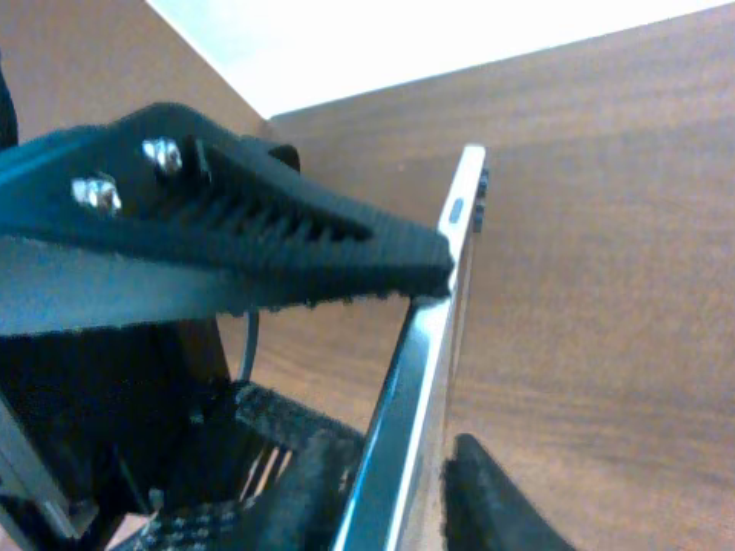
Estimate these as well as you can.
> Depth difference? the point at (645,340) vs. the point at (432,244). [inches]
8 inches
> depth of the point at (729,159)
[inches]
14 inches
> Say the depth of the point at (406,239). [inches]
4 inches
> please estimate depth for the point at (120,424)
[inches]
5 inches
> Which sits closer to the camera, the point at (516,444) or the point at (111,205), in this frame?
the point at (111,205)
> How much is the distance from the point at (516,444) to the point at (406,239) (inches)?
11 inches
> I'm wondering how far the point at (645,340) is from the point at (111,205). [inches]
13 inches
